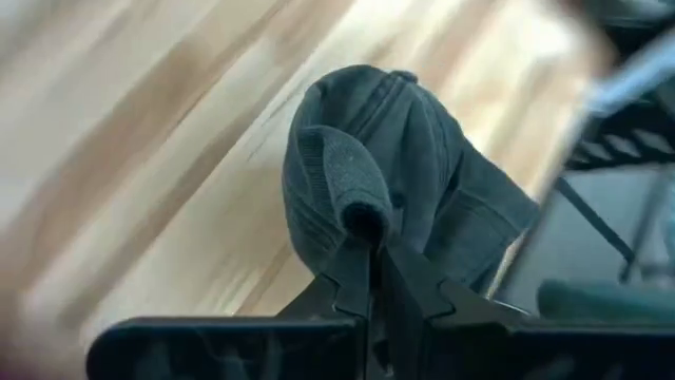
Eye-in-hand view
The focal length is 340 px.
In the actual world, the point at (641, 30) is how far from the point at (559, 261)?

56.3 inches

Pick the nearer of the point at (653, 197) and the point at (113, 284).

the point at (113, 284)

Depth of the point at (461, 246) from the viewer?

6.9 inches

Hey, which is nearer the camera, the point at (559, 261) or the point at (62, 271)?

the point at (62, 271)

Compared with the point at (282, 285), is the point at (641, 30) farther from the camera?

yep

